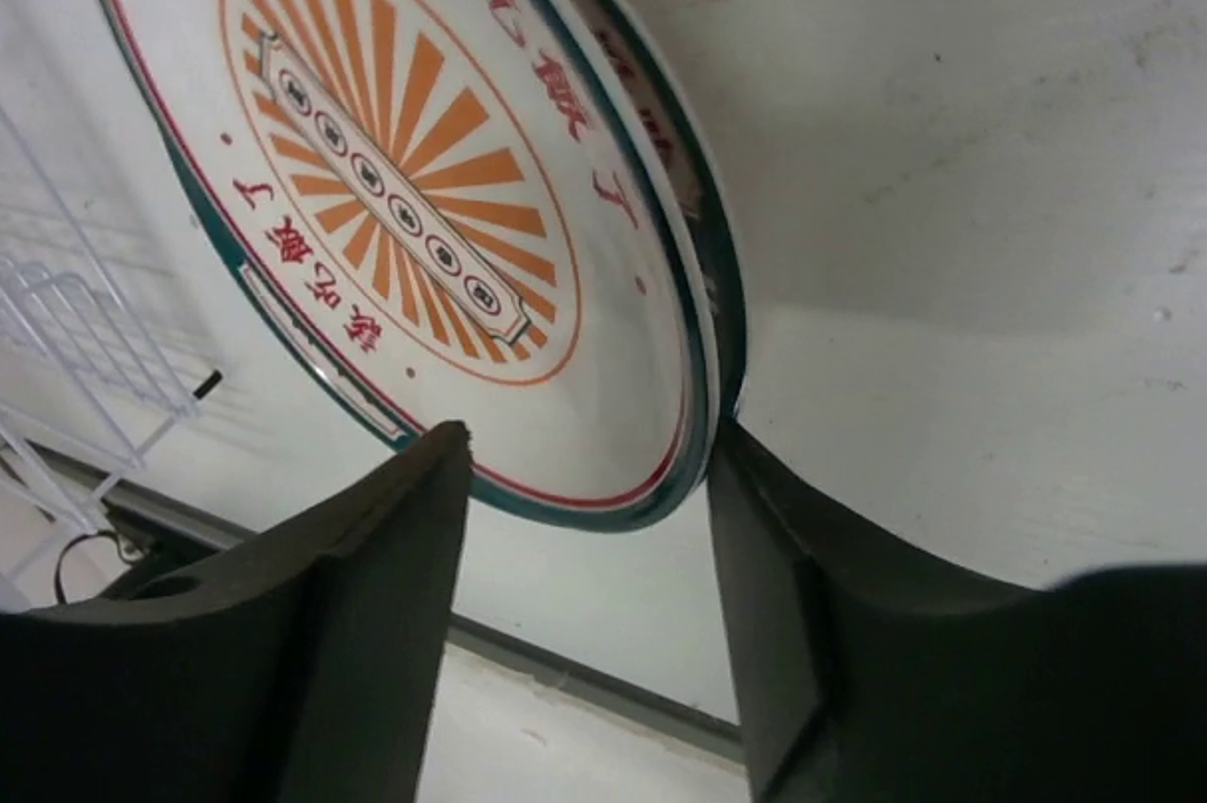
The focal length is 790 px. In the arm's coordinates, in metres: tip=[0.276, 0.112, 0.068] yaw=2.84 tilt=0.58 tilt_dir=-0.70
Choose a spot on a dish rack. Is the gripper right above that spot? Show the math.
Dish rack: pixel (50, 307)
Spot straight below the gripper: (689, 318)
Gap right in the picture ≈ -0.376 m
Gap up in the picture ≈ -0.132 m
Picture right, in the arm's axes = (cos(yaw), sin(yaw)) = (cos(2.84), sin(2.84)) = (-0.955, 0.297)
Picture up, in the arm's axes = (-sin(yaw), cos(yaw)) = (-0.297, -0.955)
Move = gap right × picture right + gap up × picture up = -0.376 × (-0.955, 0.297) + (-0.132) × (-0.297, -0.955) = (0.398, 0.014) m
Goal = tip + move = (0.276, 0.112) + (0.398, 0.014) = (0.674, 0.126) m
Distance to move = √(0.398² + 0.014²) = 0.398 m
Lined up (within 0.02 m)? 0.398 ≥ 0.02, so no
